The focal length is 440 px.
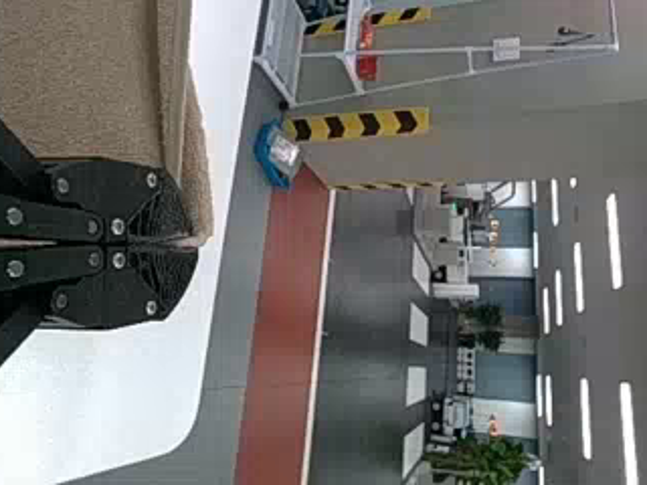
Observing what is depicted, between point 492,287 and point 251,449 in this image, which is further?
point 492,287

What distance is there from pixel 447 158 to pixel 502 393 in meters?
12.648

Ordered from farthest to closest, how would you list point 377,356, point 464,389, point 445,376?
point 464,389 → point 445,376 → point 377,356

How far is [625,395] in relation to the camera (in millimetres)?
5018

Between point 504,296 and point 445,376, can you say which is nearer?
point 445,376

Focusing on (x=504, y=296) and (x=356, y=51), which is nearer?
(x=356, y=51)

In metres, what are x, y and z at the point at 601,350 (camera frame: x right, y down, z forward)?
(4.083, 1.591, 6.237)

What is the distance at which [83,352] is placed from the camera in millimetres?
318

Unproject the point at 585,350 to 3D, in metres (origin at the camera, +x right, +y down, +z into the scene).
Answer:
(4.478, 1.853, 7.280)

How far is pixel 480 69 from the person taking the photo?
2083mm

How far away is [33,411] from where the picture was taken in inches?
11.20

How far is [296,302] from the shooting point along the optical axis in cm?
263.7

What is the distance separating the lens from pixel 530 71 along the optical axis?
199.1 cm

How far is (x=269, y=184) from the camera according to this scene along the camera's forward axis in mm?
2305

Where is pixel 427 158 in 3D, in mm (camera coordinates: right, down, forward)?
(594, -478, 2476)

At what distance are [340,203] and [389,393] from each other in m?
2.704

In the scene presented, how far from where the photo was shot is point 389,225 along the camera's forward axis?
200.54 inches

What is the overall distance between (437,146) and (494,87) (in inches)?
16.30

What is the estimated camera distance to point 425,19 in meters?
2.276

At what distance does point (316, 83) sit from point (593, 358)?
6.649m

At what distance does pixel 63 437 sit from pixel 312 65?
2.420m

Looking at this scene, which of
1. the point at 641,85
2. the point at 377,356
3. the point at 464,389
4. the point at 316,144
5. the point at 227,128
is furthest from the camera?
the point at 464,389

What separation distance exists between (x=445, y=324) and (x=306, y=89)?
9.523m
